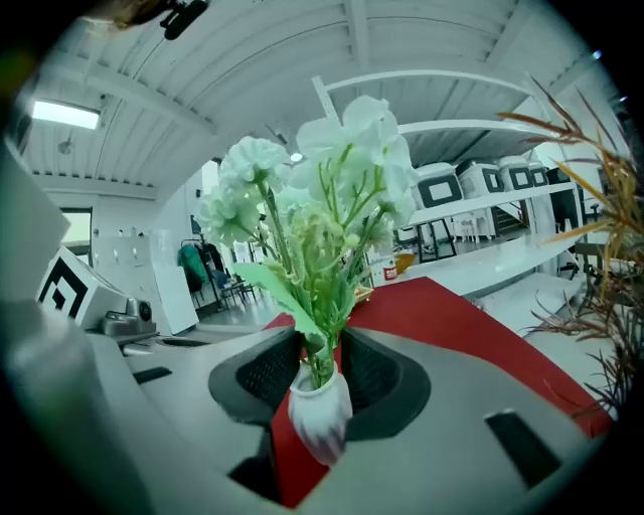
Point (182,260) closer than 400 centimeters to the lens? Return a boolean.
true

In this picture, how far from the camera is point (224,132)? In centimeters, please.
138 centimeters

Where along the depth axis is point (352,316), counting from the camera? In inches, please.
16 inches

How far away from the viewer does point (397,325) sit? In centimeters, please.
30 centimeters

